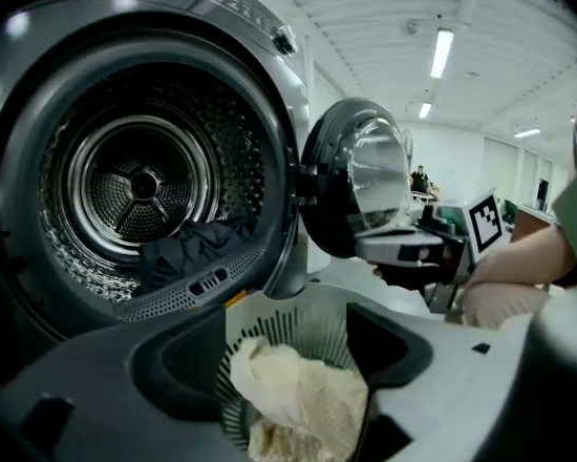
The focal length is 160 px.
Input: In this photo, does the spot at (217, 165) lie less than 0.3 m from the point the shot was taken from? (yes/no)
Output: No
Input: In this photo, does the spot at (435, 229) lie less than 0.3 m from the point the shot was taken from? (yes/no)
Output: Yes
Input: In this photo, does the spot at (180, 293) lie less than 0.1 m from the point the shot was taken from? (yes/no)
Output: No
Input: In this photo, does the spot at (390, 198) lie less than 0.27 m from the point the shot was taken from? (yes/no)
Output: No
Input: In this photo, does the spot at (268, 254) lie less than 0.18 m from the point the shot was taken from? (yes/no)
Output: No
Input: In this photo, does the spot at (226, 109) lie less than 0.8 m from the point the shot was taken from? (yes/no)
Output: Yes
